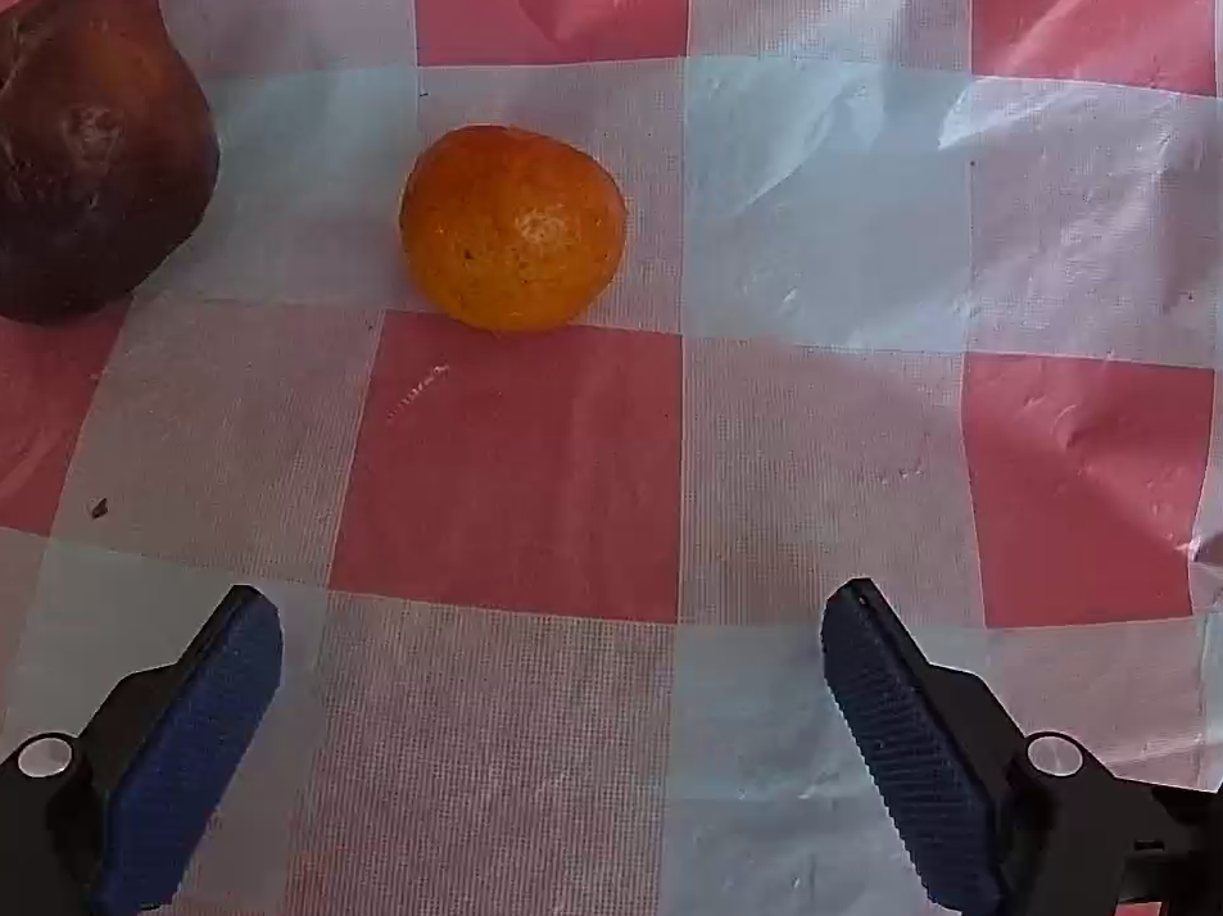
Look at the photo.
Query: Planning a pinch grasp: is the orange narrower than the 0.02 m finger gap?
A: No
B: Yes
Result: A
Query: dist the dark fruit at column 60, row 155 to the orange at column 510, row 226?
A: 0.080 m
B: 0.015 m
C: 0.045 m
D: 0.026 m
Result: A
